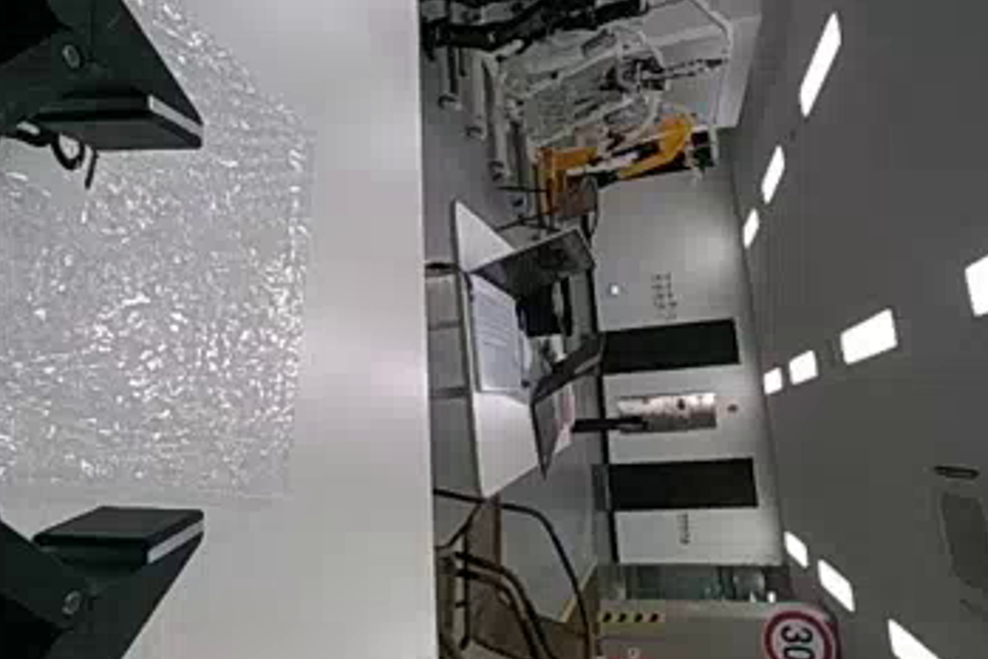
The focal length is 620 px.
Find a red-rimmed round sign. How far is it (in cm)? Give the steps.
Position in the image: (796, 634)
Endpoints: (765, 637), (833, 637)
Apparent size = 833 - 765 = 68 px
Actual size ~ 42.8 cm
Distance = focal length * actual size / apparent size = 620 * 42.8 / 68 = 390.2 cm
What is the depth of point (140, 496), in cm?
27.1
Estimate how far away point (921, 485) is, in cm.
374.6
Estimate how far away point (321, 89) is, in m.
0.506
